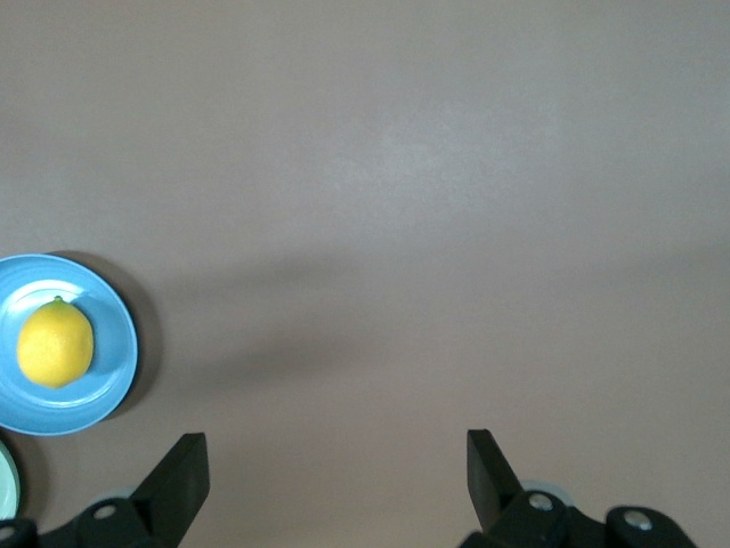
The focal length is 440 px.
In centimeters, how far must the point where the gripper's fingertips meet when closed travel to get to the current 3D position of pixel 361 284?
33.4

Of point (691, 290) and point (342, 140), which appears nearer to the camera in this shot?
point (342, 140)

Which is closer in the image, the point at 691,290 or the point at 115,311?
the point at 115,311

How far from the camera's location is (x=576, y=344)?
514 mm

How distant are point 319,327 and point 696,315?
441 millimetres

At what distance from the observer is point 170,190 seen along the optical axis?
1.546 ft

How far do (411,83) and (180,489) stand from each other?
0.44 metres

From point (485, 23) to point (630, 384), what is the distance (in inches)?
17.43

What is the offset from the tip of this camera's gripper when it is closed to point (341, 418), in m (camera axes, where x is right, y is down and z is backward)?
(-0.020, 0.107, -0.352)

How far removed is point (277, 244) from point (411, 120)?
197mm

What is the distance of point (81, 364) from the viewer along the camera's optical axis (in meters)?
0.45

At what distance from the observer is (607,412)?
52.8cm

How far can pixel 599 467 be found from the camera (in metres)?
0.54

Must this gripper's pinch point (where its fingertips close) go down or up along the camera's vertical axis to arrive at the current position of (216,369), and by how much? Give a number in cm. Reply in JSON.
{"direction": "down", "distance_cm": 4.7}

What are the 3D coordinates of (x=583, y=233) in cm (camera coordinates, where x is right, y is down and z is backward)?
(24.3, -4.8, -49.5)

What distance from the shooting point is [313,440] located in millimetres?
518

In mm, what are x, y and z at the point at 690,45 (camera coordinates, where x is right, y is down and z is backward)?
(347, -248, -470)

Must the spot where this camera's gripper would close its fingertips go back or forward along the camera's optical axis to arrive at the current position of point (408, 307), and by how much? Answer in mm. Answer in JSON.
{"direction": "forward", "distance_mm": 336}

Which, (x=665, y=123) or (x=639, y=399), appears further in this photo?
(x=639, y=399)

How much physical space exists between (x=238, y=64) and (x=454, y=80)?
227 mm

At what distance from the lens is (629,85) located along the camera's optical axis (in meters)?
0.47

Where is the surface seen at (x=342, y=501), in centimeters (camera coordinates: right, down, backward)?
(-3.0, 27.3, -53.1)

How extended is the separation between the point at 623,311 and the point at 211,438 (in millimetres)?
503

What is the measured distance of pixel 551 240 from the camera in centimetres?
49.5

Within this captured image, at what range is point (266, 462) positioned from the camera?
52.0cm
